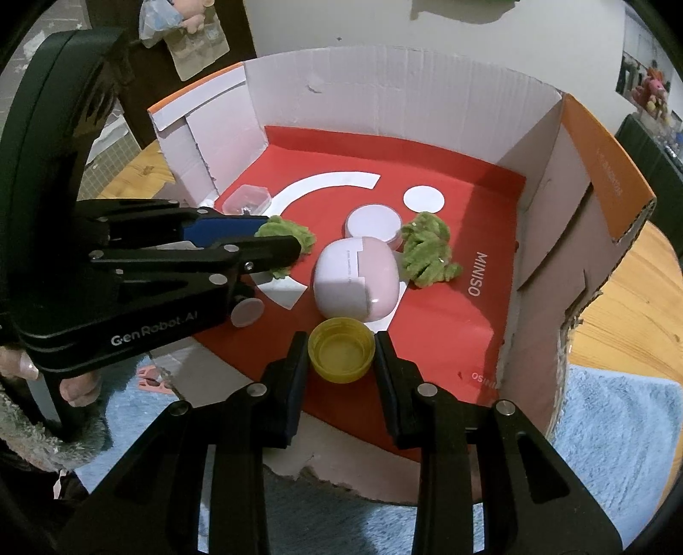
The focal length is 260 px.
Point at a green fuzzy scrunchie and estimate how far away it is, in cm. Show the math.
Location: (427, 253)
Edge pixels: (415, 217), (437, 282)
Size in pixels = √((437 - 415)² + (282 - 217)²) = 69 px
Actual size ≈ 3.9 cm
Distance = focal length × actual size / size in pixels = 260 × 3.9 / 69 = 14.7 cm
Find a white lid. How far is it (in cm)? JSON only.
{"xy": [247, 311], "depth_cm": 14.1}
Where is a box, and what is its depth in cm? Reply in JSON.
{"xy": [546, 203], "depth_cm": 13.0}
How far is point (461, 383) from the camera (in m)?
0.112
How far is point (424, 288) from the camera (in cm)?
15.0
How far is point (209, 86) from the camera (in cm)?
16.8
